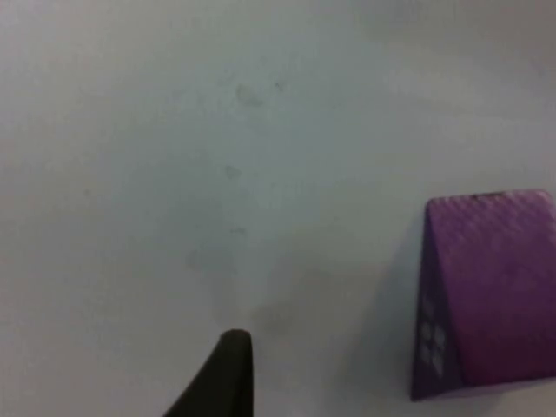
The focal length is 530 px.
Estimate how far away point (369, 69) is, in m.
0.114
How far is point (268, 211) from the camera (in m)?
0.124
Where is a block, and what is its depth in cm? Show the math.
Location: (485, 334)
Opposite edges: (483, 195), (483, 390)
Size in pixels = 390 - 195 = 195 px
Real size: about 4.3 cm
Depth = focal length * real size / size in pixels = 530 * 4.3 / 195 = 11.7 cm
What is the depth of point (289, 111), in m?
0.116
